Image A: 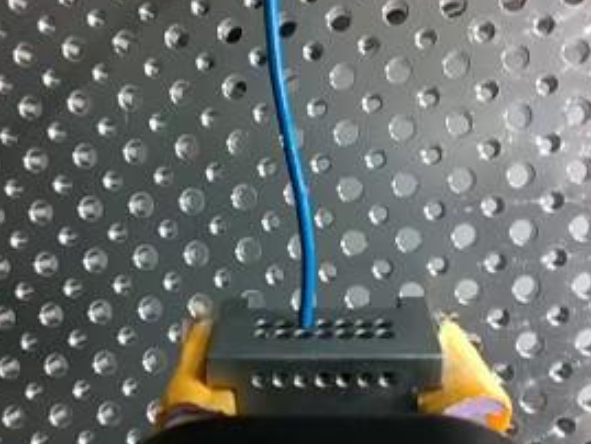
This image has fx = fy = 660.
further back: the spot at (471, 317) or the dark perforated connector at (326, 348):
spot at (471, 317)
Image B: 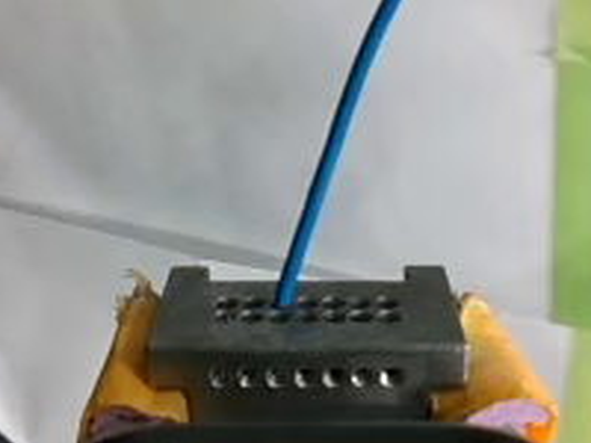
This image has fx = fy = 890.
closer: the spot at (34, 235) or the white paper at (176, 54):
white paper at (176, 54)
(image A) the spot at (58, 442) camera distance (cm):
26.2
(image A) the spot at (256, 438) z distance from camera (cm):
7.9
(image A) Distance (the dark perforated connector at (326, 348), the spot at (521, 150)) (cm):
14.6
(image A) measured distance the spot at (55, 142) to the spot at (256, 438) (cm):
20.8
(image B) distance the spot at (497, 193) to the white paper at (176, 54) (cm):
16.4
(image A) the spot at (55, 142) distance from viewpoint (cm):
25.9
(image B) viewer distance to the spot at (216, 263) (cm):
46.1
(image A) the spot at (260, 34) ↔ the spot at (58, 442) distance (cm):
17.7
